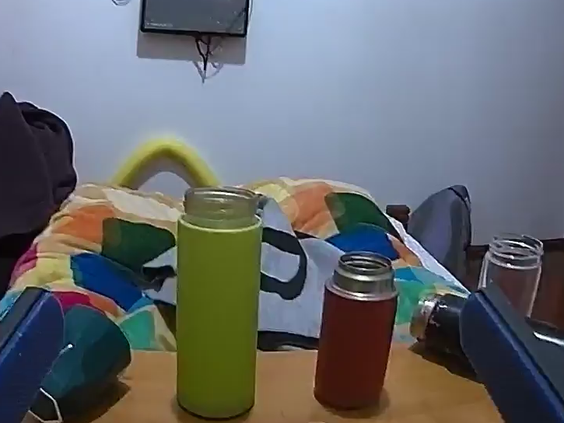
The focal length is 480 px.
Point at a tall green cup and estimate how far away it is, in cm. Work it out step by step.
Pixel: (222, 227)
Endpoints: (176, 302), (257, 304)
Apparent span = √((257 − 176)² + (304 − 302)²) = 81 px
Physical span ≈ 6.0 cm
Distance = focal length × physical span ÷ apparent span = 480 × 6.0 ÷ 81 = 35.6 cm
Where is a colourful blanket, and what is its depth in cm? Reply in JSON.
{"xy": [100, 248], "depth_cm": 84.6}
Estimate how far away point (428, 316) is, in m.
0.443
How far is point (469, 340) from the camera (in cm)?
10.7
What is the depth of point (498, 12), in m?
1.997
